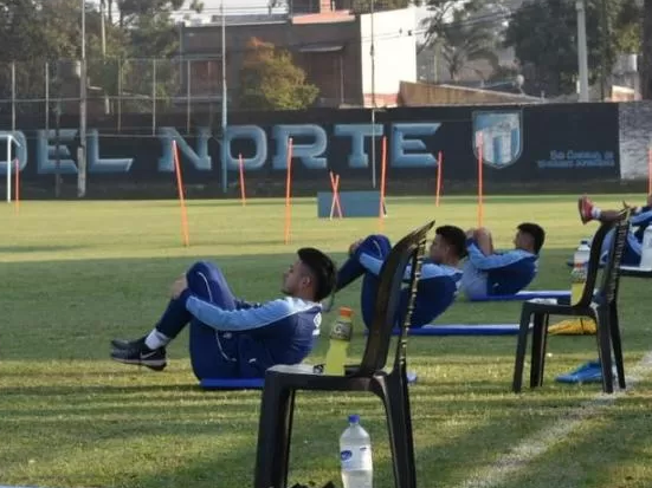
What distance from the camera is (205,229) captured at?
3481cm

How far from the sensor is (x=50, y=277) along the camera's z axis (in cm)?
2185

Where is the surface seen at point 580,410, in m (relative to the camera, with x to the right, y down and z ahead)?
(1.33, 0.87, 10.07)

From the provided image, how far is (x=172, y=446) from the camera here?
29.7 feet

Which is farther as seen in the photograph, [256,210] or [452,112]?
[452,112]

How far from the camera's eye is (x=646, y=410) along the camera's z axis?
1004cm

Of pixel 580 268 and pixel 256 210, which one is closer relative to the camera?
pixel 580 268

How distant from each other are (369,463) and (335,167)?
186 ft

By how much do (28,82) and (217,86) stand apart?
791 cm

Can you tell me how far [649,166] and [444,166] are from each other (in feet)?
21.4

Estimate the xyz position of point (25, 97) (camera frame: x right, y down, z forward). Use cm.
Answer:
(-1065, -520, 6786)

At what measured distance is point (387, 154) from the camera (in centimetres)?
6326

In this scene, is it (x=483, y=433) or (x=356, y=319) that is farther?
(x=356, y=319)

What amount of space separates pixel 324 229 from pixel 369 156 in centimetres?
2921

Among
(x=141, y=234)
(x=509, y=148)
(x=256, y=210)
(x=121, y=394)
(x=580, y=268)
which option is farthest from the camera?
(x=509, y=148)

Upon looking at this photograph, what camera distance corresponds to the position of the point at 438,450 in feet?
29.0

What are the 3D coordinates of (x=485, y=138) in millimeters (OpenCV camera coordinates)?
(5093, -3359, 61338)

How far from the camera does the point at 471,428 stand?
9.53 m

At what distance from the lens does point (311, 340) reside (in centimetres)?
1051

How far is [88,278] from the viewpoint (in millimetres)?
21526

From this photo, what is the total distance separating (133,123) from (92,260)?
4181cm

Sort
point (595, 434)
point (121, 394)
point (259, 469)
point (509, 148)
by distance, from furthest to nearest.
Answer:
point (509, 148), point (121, 394), point (595, 434), point (259, 469)

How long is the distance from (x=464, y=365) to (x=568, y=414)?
8.27 feet
